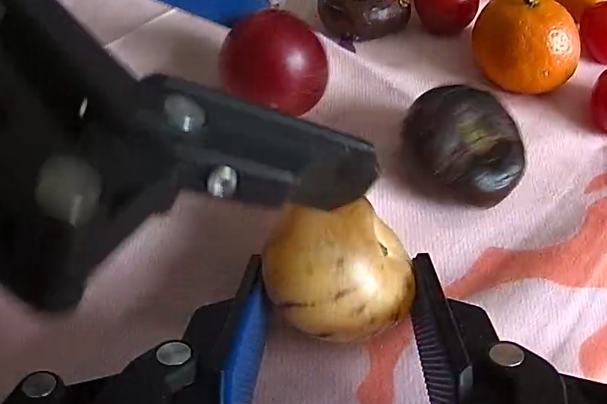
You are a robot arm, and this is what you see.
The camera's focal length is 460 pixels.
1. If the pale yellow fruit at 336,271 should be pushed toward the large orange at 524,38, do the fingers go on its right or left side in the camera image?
Left
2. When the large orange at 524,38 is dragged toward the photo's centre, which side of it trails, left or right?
Right
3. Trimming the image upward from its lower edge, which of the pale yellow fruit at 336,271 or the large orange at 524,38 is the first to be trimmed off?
The pale yellow fruit
